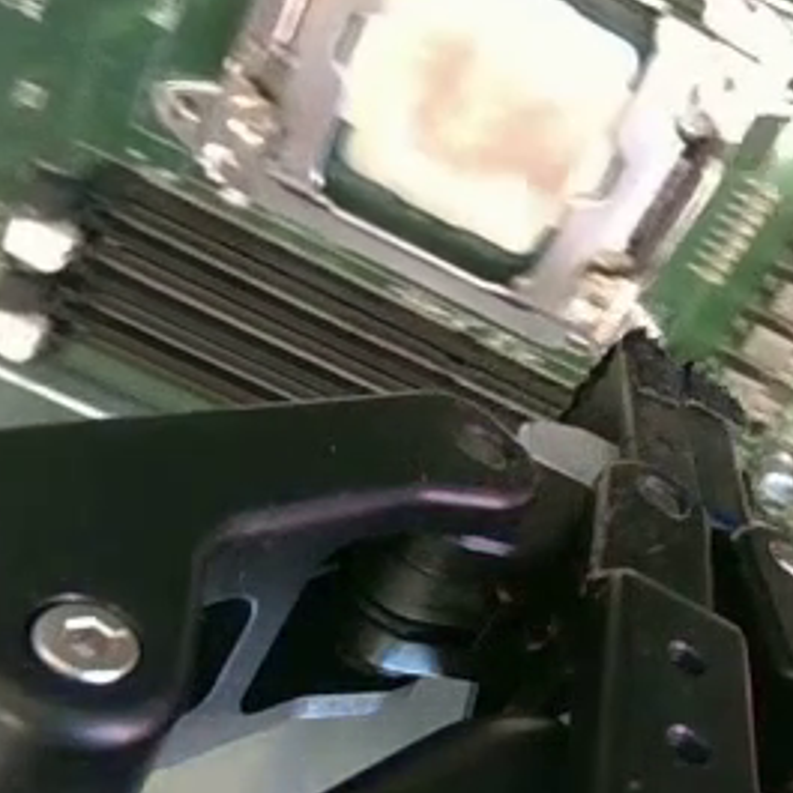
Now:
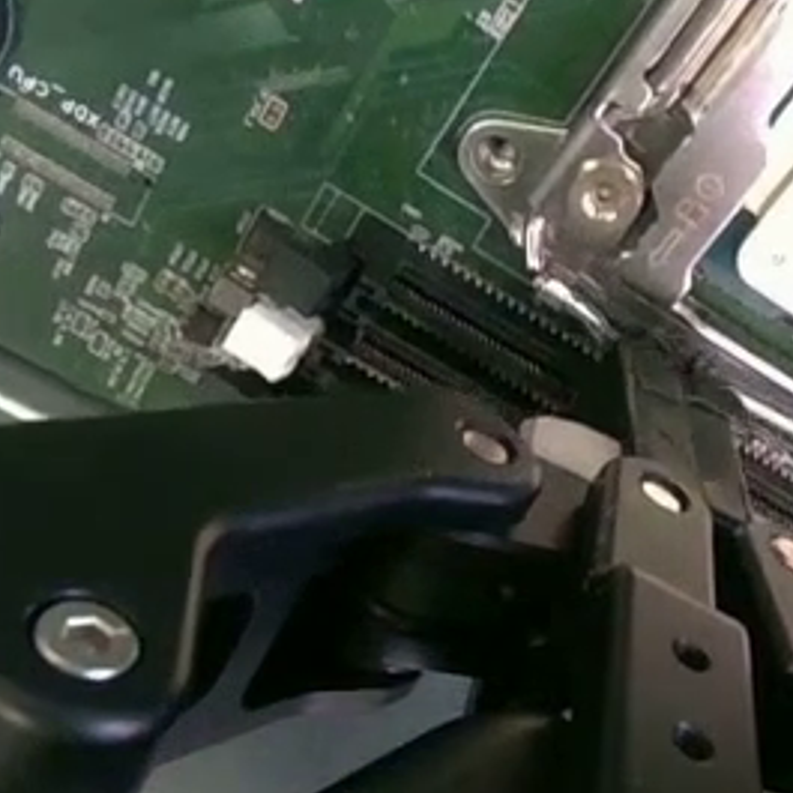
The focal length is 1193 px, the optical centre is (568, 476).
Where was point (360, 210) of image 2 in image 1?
[98, 156]
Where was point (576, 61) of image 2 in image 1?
[215, 36]
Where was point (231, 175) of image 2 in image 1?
[10, 140]
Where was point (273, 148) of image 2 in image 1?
[35, 119]
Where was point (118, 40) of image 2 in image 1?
out of view
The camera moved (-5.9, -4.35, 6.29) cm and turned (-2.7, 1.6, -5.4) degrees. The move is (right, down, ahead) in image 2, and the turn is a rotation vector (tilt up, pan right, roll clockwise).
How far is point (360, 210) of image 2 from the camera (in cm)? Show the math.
Match in image 1: (98, 156)
Lens distortion: small
With the camera's turn undone = (98, 156) rotated by (2.7, -1.6, 5.4) degrees = (88, 45)
Shift in x = 88 − 360 = -272 px
Pixels from centre = 88 − 568 = -480 px
Depth = (focal length × move right − pixels from centre × move ahead) / shift = (1193 × (-5.9) − (-480) × 6.29) / (-272) = (-7038.7 − (-3019.2)) / (-272) = -4019.5 / (-272) = 14.8 cm
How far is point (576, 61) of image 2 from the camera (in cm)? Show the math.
Match in image 1: (215, 36)
Lens distortion: small
With the camera's turn undone = (215, 36) rotated by (2.7, -1.6, 5.4) degrees = (218, -67)
Shift in x = 218 − 576 = -358 px
Pixels from centre = 218 − 568 = -350 px
Depth = (focal length × move right − pixels from centre × move ahead) / shift = (1193 × (-5.9) − (-350) × 6.29) / (-358) = (-7038.7 − (-2201.5)) / (-358) = -4837.2 / (-358) = 13.5 cm
